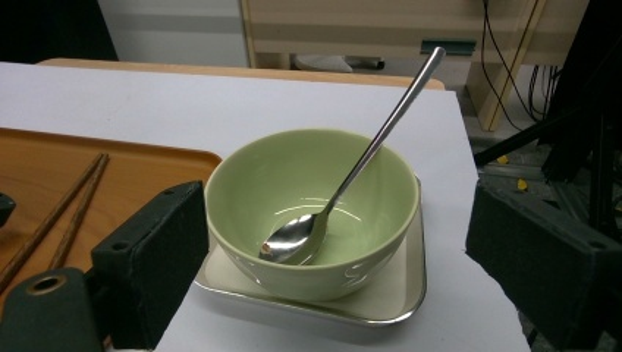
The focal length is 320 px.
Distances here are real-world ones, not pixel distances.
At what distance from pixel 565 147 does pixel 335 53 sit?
951 millimetres

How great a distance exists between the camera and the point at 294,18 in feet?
4.472

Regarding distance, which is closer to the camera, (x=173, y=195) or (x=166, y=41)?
(x=173, y=195)

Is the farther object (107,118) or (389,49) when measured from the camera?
(389,49)

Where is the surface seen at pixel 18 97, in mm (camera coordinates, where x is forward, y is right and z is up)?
(461, -425, 114)

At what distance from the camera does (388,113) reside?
15.05 inches

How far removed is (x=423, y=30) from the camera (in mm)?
1268

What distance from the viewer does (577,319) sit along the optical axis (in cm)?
6.2

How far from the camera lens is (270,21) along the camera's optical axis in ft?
4.570

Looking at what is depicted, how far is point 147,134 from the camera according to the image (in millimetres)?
364

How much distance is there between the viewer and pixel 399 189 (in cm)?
19.4

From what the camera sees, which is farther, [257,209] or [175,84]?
[175,84]

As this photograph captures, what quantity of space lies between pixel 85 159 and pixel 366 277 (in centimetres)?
31.0

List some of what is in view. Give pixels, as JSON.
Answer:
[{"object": "bowl", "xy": [308, 210]}]

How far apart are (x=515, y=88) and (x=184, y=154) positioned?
4.669 ft

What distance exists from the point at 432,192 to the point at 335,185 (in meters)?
0.093

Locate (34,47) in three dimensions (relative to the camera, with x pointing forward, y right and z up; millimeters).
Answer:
(1169, -1018, 473)

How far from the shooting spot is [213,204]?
18.2 cm
